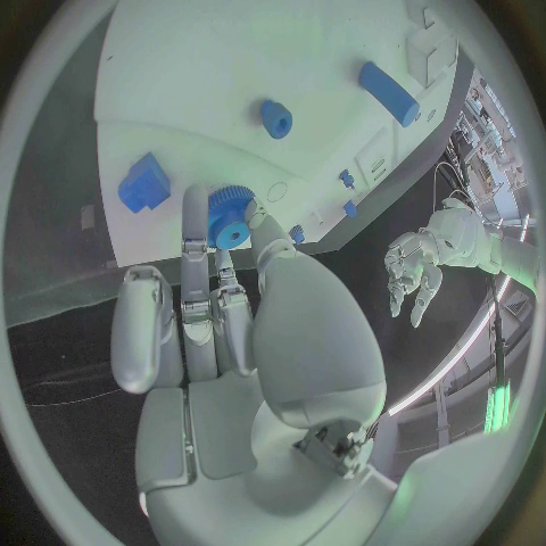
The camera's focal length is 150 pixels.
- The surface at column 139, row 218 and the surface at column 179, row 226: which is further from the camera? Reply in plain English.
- Given the surface at column 139, row 218 and the surface at column 179, row 226, the farther one from the lens is the surface at column 179, row 226.
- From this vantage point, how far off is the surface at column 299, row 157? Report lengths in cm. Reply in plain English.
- Relative to the camera, the surface at column 299, row 157 sits at a depth of 10.4 centimetres.
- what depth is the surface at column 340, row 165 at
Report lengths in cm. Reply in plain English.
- The distance between the lens and the surface at column 340, row 165 is 15.1 centimetres.
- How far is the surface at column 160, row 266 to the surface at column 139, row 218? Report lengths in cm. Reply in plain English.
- The estimated distance from the surface at column 139, row 218 to the surface at column 160, row 266 is 7.5 centimetres.
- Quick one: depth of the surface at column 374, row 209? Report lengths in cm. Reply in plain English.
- The camera sees the surface at column 374, row 209 at a depth of 43.2 centimetres.
